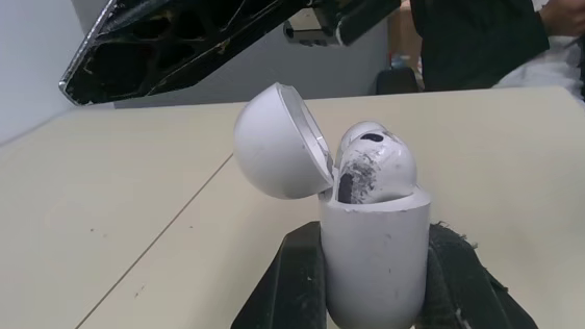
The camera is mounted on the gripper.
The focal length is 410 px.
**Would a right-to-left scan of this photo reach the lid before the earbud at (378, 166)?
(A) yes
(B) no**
B

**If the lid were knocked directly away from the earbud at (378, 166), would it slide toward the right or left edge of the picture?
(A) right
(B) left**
B

